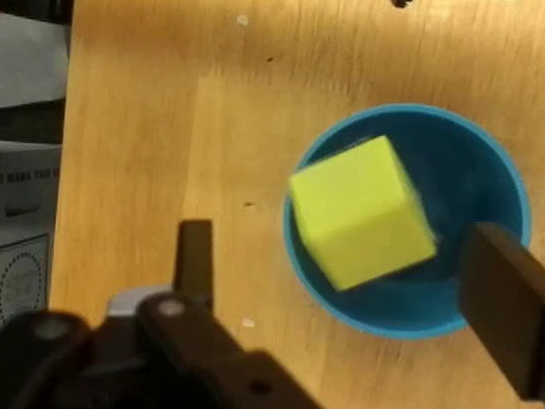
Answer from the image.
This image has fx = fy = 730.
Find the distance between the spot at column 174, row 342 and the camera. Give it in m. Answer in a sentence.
The spot at column 174, row 342 sits 0.111 meters from the camera.

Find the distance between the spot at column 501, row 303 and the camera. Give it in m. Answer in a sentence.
The spot at column 501, row 303 sits 0.153 meters from the camera.

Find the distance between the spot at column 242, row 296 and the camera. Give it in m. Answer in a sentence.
The spot at column 242, row 296 sits 0.353 meters from the camera.

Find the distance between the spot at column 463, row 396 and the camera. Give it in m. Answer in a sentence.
The spot at column 463, row 396 sits 0.338 meters from the camera.

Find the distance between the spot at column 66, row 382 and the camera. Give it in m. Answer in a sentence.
The spot at column 66, row 382 sits 0.104 meters from the camera.

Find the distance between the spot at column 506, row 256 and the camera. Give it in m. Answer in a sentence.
The spot at column 506, row 256 sits 0.152 meters from the camera.

